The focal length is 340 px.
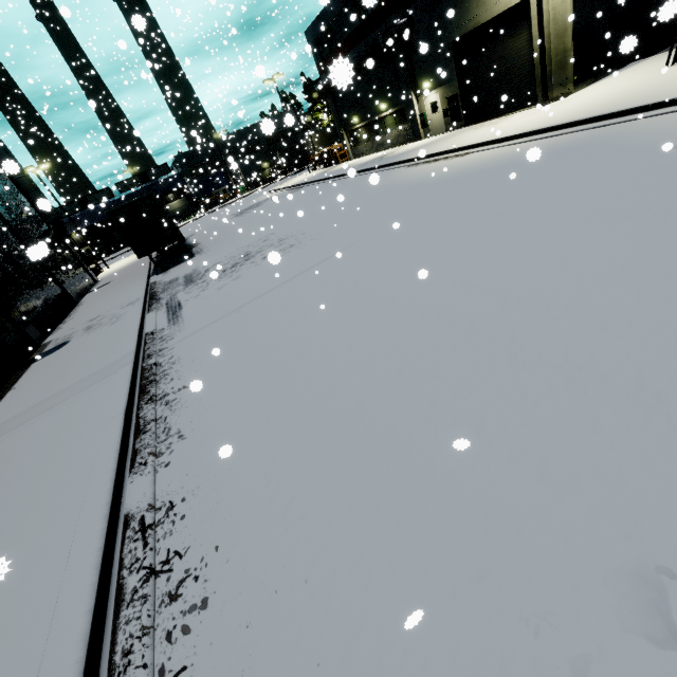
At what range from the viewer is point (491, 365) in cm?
389

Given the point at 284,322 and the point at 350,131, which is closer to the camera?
the point at 284,322

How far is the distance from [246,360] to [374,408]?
3.19m

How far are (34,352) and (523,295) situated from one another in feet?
54.6

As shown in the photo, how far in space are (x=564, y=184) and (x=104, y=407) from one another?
35.2 ft

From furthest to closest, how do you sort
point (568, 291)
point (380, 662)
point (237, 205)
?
point (237, 205) > point (568, 291) > point (380, 662)

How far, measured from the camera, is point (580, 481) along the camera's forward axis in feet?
8.39

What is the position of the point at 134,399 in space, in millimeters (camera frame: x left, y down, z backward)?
(3974, 1187, -6605)

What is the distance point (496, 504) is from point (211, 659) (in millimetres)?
2423

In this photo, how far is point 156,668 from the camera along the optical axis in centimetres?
259

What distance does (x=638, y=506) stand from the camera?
230 cm

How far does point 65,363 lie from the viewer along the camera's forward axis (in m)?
10.0

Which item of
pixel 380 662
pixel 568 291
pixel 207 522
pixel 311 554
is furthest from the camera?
pixel 568 291

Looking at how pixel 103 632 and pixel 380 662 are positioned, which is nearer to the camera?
pixel 380 662

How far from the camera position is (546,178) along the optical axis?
8508 mm

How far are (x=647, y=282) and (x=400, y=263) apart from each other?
13.8 feet

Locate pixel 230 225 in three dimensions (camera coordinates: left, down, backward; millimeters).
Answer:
(8839, -9184, -27594)

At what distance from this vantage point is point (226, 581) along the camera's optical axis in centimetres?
293

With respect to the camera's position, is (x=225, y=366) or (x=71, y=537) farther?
(x=225, y=366)

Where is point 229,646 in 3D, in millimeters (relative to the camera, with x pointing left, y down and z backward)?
(814, 2293, -2518)

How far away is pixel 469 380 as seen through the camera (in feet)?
12.6

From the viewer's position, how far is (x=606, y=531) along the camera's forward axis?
7.37 feet

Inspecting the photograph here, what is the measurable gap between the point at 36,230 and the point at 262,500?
27.9 m
